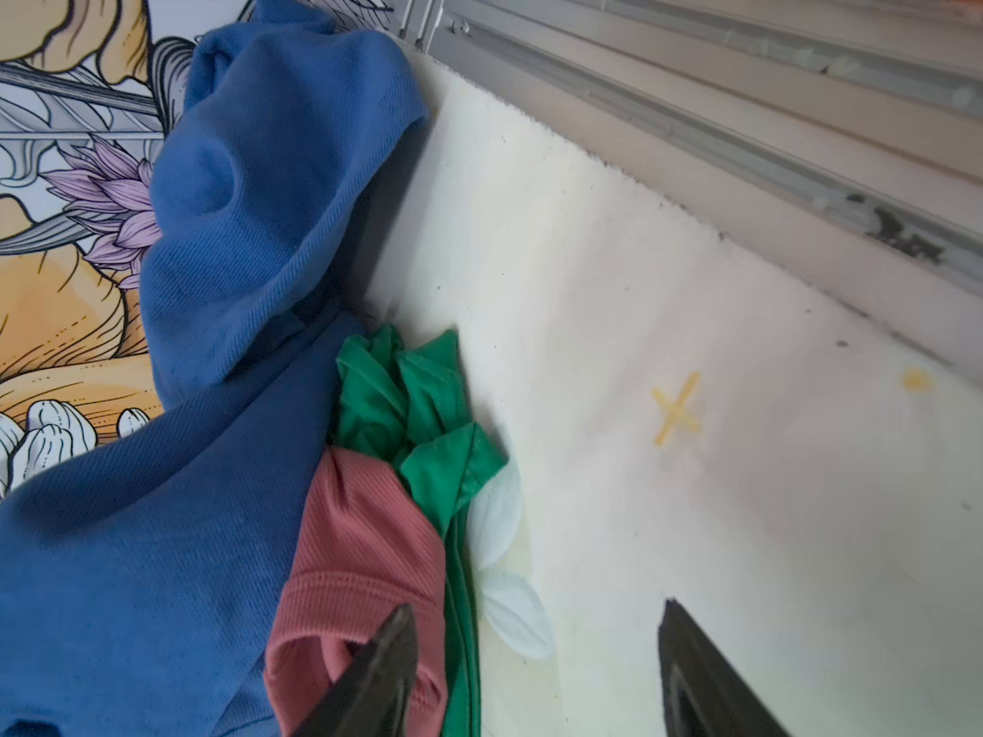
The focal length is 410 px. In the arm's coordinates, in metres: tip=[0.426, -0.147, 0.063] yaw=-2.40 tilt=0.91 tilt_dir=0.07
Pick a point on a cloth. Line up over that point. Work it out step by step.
Cloth: pixel (370, 559)
Going straight down, the gripper lands at: (652, 560)
Gap right in the image ≈ -0.091 m
Gap up in the image ≈ -0.008 m
Image right, in the arm's axes = (cos(yaw), sin(yaw)) = (cos(-2.40), sin(-2.40)) = (-0.737, -0.675)
Image up, in the arm's axes = (-sin(yaw), cos(yaw)) = (0.675, -0.737)
Move = gap right · image right + gap up · image up = -0.091 · (-0.737, -0.675) + (-0.008) · (0.675, -0.737) = (0.062, 0.067) m
Target = tip + move = (0.426, -0.147) + (0.062, 0.067) = (0.488, -0.080) m
Distance to move = √(0.062² + 0.067²) = 0.091 m
Lined up before moving (within 0.02 m)? 0.091 ≥ 0.02, so no
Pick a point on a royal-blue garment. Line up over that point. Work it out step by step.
Royal-blue garment: pixel (124, 569)
Going straight down, the gripper lands at: (652, 560)
Gap right in the image ≈ -0.123 m
Gap up in the image ≈ -0.003 m
Image right, in the arm's axes = (cos(yaw), sin(yaw)) = (cos(-2.40), sin(-2.40)) = (-0.737, -0.675)
Image up, in the arm's axes = (-sin(yaw), cos(yaw)) = (0.675, -0.737)
Move = gap right · image right + gap up · image up = -0.123 · (-0.737, -0.675) + (-0.003) · (0.675, -0.737) = (0.089, 0.085) m
Target = tip + move = (0.426, -0.147) + (0.089, 0.085) = (0.515, -0.062) m
Distance to move = √(0.089² + 0.085²) = 0.123 m
Lined up before moving (within 0.02 m)? 0.123 ≥ 0.02, so no
